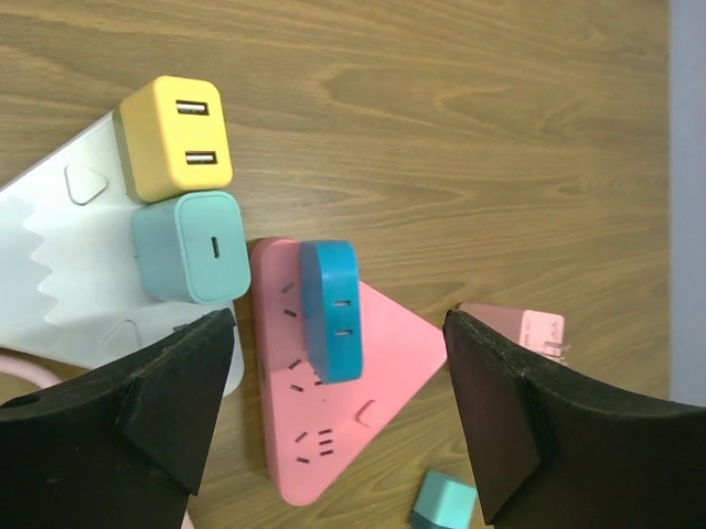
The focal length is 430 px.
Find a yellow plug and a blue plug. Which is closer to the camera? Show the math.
Yellow plug: at (177, 135), depth: about 15.1 cm
Blue plug: at (331, 308), depth: about 18.0 cm
Compare the depths: 15.1 < 18.0
Answer: yellow plug
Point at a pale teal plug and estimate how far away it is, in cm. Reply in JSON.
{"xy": [191, 248], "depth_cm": 15.7}
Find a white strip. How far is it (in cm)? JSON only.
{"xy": [55, 276], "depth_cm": 16.2}
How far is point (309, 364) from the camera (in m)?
0.24
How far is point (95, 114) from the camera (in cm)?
20.4
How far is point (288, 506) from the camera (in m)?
0.27
